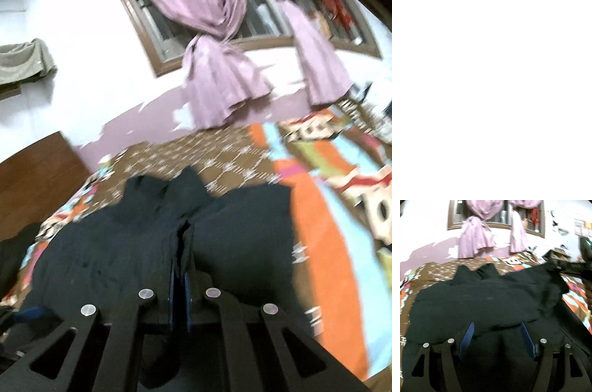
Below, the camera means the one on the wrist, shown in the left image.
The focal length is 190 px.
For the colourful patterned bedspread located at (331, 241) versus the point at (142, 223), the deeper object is the point at (142, 223).
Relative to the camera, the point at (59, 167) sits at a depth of 1045 millimeters.
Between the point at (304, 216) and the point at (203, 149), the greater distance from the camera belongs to the point at (203, 149).
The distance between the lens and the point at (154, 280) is 83 millimeters.
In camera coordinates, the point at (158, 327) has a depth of 58 millimeters.
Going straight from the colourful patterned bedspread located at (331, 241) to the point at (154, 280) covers 261 millimeters.
